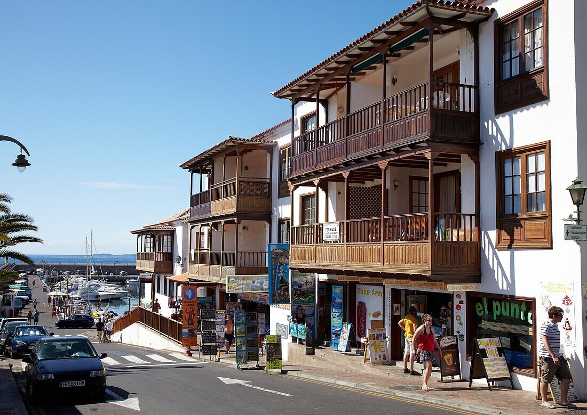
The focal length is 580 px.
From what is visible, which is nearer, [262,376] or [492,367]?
[492,367]

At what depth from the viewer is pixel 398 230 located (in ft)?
57.4

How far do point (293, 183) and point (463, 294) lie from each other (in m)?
9.53

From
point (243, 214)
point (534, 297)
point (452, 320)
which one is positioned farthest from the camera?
point (243, 214)

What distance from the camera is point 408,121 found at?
50.3 feet

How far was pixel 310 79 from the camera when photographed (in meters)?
21.0

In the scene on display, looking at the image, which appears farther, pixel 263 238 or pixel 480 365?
pixel 263 238

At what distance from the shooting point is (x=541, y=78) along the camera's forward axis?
13312mm

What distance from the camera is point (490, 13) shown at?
14609 millimetres

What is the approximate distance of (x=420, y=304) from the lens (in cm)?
1773

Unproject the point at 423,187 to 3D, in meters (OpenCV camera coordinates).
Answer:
(4.38, -0.68, 19.31)

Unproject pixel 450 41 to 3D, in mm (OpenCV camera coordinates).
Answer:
(4505, -4757, 16484)

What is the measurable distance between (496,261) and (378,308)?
19.1ft

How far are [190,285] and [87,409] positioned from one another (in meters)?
22.9

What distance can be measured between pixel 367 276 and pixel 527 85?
737 cm

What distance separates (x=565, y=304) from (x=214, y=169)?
24415 mm

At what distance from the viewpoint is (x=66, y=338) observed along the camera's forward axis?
14.7m

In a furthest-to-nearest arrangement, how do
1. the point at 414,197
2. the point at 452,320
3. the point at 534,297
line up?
1. the point at 414,197
2. the point at 452,320
3. the point at 534,297

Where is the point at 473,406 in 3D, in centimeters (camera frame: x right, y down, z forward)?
(365, 406, 1170)

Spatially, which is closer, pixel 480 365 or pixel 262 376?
pixel 480 365

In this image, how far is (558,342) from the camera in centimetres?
1128

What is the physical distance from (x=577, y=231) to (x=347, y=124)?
8.53 meters

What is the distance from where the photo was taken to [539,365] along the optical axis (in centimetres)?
1166
